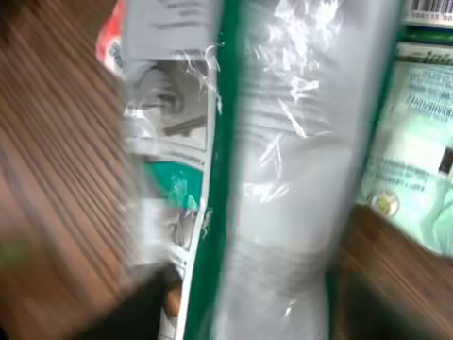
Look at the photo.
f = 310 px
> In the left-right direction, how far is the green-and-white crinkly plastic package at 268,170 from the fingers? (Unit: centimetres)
Right 0.5 cm.
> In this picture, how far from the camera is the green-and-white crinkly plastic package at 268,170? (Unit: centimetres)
About 12.4 cm.
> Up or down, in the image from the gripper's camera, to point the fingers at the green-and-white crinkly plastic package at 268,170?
Up.
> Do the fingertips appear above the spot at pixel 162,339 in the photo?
Yes.
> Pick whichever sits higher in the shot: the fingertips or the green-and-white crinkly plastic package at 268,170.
The green-and-white crinkly plastic package at 268,170.
